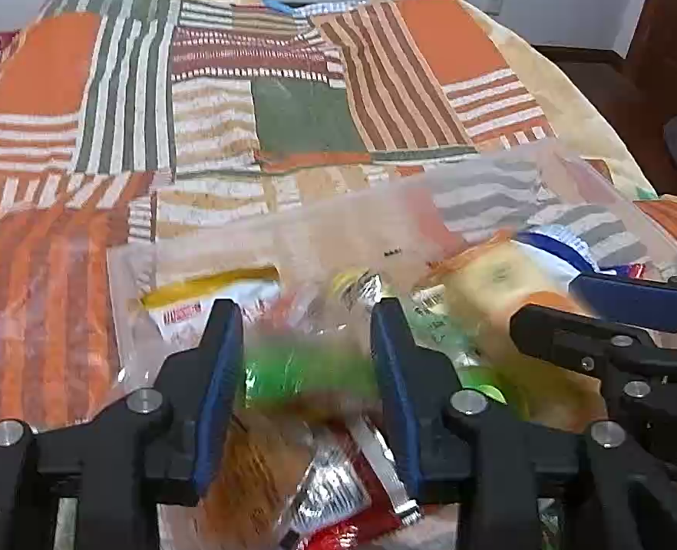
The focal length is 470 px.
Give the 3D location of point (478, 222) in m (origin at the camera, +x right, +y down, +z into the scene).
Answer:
(0.097, -0.034, 0.315)

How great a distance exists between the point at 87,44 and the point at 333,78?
1.009 ft

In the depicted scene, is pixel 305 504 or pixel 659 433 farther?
pixel 305 504

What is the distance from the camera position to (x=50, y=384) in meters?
0.197

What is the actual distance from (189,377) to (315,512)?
0.337ft

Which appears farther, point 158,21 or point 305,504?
point 158,21

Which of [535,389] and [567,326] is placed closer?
[567,326]

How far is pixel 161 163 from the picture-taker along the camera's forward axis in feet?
1.337

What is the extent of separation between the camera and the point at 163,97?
0.428m

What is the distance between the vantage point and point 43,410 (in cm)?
18.9

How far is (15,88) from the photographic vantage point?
16.10 inches

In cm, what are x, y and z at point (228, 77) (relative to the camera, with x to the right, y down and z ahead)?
(-11.4, -20.2, 44.7)

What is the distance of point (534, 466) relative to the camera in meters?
0.072

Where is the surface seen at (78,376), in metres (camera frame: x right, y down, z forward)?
(-0.126, 0.055, 0.204)

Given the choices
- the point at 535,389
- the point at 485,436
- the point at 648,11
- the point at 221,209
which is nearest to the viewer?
the point at 485,436

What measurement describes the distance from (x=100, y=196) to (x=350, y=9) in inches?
18.06

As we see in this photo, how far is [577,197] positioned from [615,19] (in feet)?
6.977

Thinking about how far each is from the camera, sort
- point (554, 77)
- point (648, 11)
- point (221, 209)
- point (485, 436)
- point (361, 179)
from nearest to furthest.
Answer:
point (485, 436)
point (221, 209)
point (361, 179)
point (554, 77)
point (648, 11)

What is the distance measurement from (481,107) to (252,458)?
19.06 inches

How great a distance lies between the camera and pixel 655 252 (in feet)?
0.914

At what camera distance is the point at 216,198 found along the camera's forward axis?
0.997 ft

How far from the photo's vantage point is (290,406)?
0.142 metres

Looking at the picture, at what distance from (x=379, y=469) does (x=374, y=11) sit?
606mm
